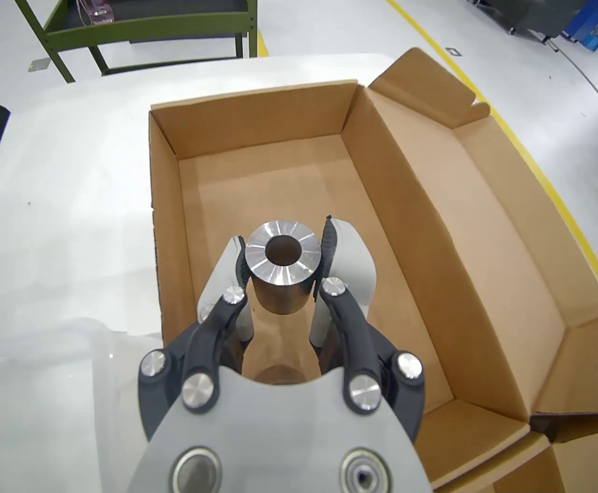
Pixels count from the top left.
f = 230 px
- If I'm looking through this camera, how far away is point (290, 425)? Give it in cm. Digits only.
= 5.1
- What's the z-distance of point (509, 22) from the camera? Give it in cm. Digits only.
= 185.8
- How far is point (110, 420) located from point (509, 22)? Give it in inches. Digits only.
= 141.5
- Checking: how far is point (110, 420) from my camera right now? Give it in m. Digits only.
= 0.091
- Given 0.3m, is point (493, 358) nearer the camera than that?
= yes
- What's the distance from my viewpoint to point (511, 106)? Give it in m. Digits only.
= 1.345
